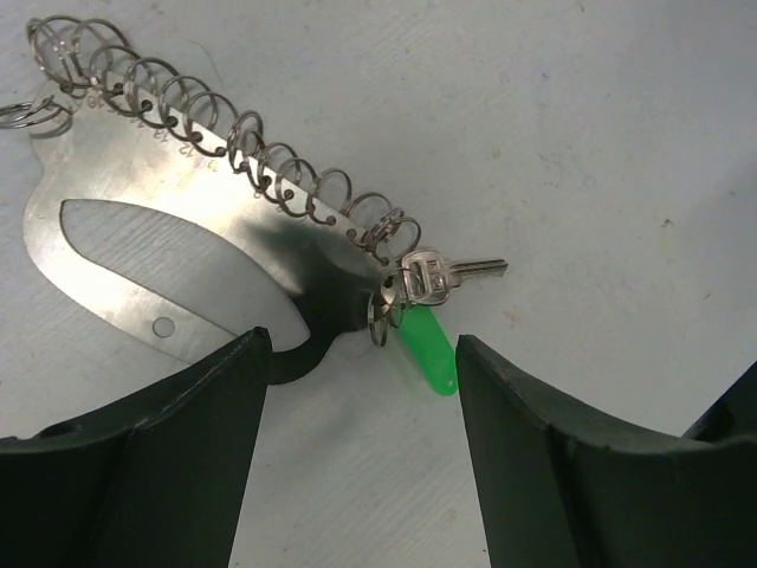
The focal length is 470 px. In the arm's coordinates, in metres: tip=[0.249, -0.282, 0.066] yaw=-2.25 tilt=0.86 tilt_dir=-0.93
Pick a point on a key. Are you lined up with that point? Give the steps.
Key: at (429, 275)
Going straight down, the gripper lands at: (331, 322)
Offset right in the picture ≈ 0.044 m
Offset up in the picture ≈ 0.020 m
Picture right, in the arm's axes = (cos(yaw), sin(yaw)) = (cos(-2.25), sin(-2.25)) = (-0.628, -0.778)
Picture up, in the arm's axes = (-sin(yaw), cos(yaw)) = (0.778, -0.628)
Move = offset right * picture right + offset up * picture up = 0.044 * (-0.628, -0.778) + 0.020 * (0.778, -0.628) = (-0.012, -0.047) m
Target = tip + move = (0.249, -0.282) + (-0.012, -0.047) = (0.237, -0.329) m
Length of the move = sqrt((-0.012)^2 + (-0.047)^2) = 0.049 m
Lined up (within 0.02 m)? 0.049 >= 0.02, so no
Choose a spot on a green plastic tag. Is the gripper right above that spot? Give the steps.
Green plastic tag: at (421, 331)
Going straight down, the gripper lands at: (331, 322)
Offset right in the picture ≈ 0.039 m
Offset up in the picture ≈ -0.005 m
Picture right, in the arm's axes = (cos(yaw), sin(yaw)) = (cos(-2.25), sin(-2.25)) = (-0.628, -0.778)
Picture up, in the arm's axes = (-sin(yaw), cos(yaw)) = (0.778, -0.628)
Move = offset right * picture right + offset up * picture up = 0.039 * (-0.628, -0.778) + (-0.005) * (0.778, -0.628) = (-0.028, -0.027) m
Target = tip + move = (0.249, -0.282) + (-0.028, -0.027) = (0.221, -0.309) m
Length of the move = sqrt((-0.028)^2 + (-0.027)^2) = 0.039 m
Lined up (within 0.02 m)? 0.039 >= 0.02, so no
